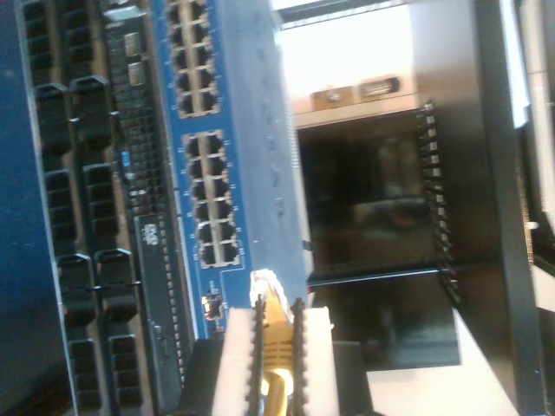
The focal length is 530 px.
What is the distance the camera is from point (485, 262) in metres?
0.370

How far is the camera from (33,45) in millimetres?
343

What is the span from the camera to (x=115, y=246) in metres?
0.341

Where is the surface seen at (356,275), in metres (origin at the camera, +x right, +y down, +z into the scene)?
(0.144, 0.136, 1.041)

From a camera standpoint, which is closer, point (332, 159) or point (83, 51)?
point (83, 51)

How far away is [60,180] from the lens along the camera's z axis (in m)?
0.347

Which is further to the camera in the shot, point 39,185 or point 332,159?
point 332,159

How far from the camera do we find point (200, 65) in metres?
0.340

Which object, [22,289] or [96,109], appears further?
[22,289]

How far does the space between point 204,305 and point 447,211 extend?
0.293 metres

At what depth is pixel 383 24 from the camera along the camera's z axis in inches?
36.44

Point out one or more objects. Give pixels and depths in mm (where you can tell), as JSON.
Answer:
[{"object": "blue metal network switch", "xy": [252, 147], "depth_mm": 385}, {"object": "long thin pale-yellow network cable", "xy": [275, 363]}]

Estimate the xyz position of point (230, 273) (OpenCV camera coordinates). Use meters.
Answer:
(-0.035, 0.044, 0.346)

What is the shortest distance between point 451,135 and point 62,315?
0.332 m

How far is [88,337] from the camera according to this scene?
1.131ft

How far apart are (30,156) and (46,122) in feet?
0.090

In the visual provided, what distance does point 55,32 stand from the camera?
340 mm

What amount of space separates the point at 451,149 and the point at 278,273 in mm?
182
